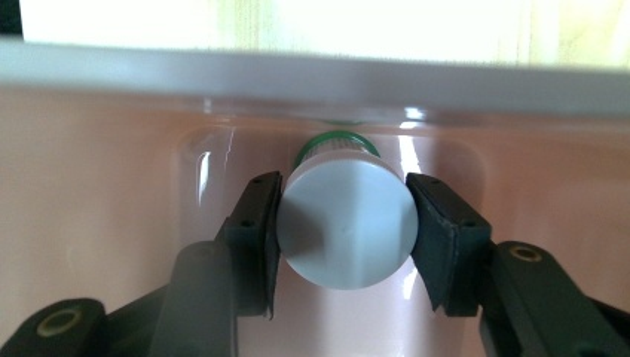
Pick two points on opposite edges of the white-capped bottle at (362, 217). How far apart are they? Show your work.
True size ≈ 3.6 cm
Endpoints: (284, 191), (417, 235)
Size in the image = √((417 - 284)² + (235 - 191)²) = 140 px
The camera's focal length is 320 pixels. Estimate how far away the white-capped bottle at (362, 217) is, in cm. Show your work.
Distance from the camera = focal length · true size / size in the image = 320 · 3.6 / 140 = 8.2 cm
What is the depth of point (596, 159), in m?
0.143
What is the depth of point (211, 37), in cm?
14.5
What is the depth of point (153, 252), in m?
0.163
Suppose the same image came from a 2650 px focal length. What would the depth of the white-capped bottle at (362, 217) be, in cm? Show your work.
Distance from the camera = focal length · true size / size in the image = 2650 · 3.6 / 140 = 68.1 cm
